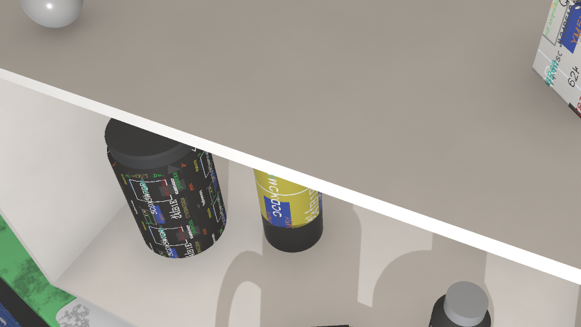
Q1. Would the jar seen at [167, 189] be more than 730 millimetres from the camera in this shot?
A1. no

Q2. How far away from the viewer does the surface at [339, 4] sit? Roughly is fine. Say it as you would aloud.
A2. three hundred thirteen millimetres

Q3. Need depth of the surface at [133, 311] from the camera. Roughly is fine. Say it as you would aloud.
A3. five hundred twenty millimetres

